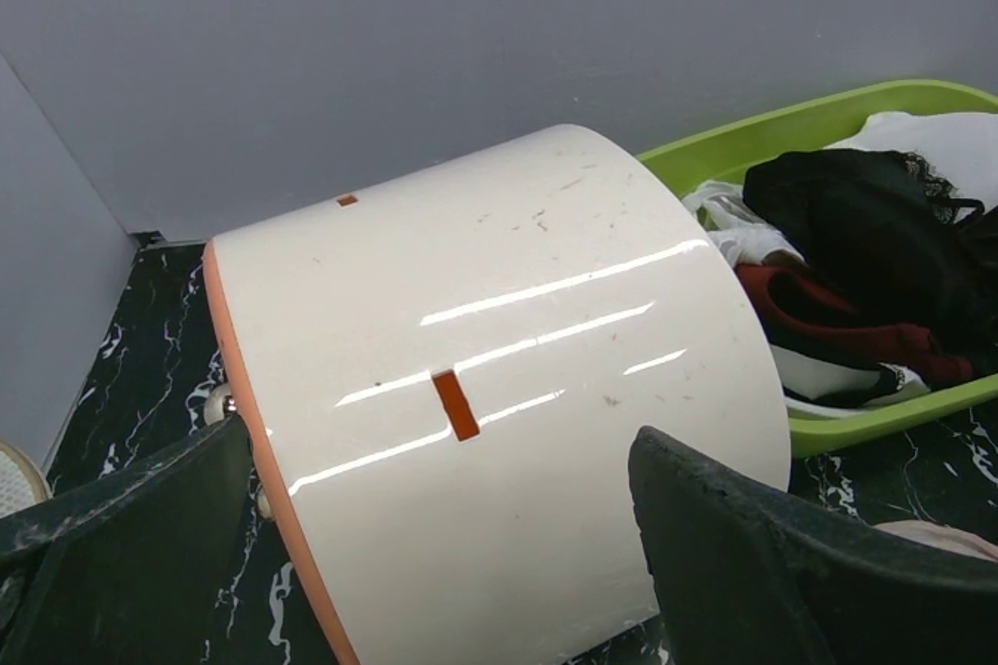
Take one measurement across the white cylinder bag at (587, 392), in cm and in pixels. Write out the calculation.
Actual span ≈ 16.6 cm
Edges: (269, 496), (763, 336)
Span in the image = sqrt((763 - 269)^2 + (496 - 336)^2) = 519 px
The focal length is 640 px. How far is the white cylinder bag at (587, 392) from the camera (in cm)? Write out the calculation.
Depth = focal length * actual span / span in the image = 640 * 16.6 / 519 = 20.5 cm
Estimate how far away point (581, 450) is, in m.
0.20
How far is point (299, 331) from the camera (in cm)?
20.7
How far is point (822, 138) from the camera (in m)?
0.55
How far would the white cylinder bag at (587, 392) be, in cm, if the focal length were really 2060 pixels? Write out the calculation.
Depth = focal length * actual span / span in the image = 2060 * 16.6 / 519 = 65.9 cm
